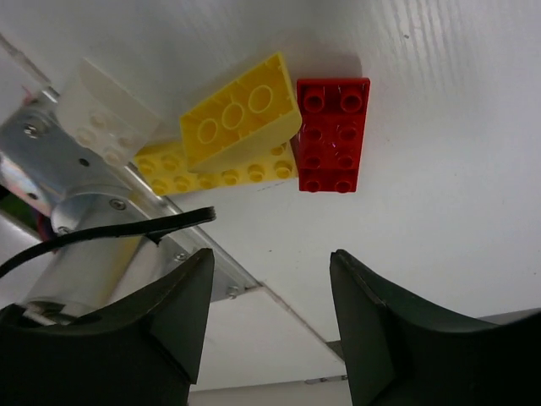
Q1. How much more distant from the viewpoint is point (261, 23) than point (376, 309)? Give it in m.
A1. 0.059

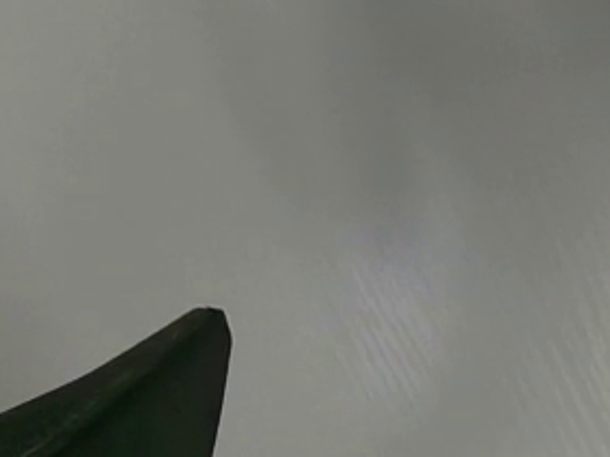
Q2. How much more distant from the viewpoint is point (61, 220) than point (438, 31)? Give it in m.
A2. 0.078

